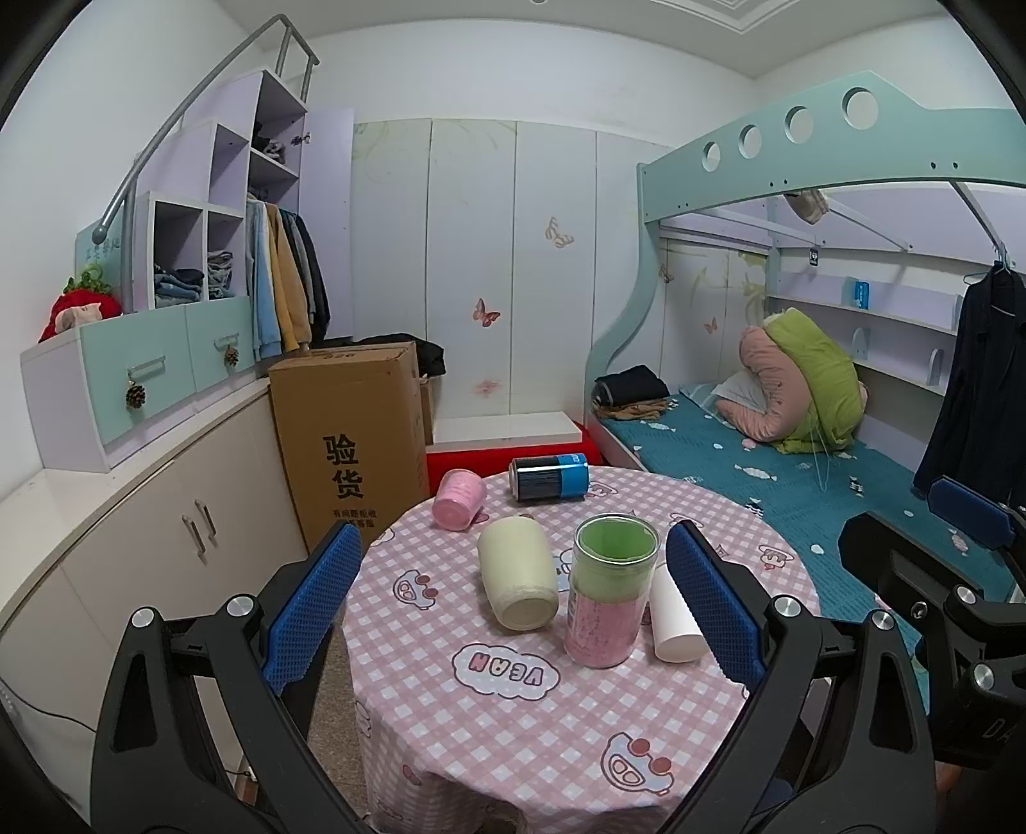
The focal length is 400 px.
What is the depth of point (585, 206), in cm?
168.6
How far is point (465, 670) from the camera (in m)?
0.300
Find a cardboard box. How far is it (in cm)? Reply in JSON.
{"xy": [347, 407], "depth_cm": 109.0}
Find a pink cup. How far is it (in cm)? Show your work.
Pixel: (461, 491)
Edges: (448, 529), (470, 471)
Size in pixels = √((470 - 448)² + (529 - 471)²) = 62 px
True size ≈ 8.7 cm
Depth = focal length × true size / size in pixels = 400 × 8.7 / 62 = 56.1 cm
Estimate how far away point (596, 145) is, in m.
1.589
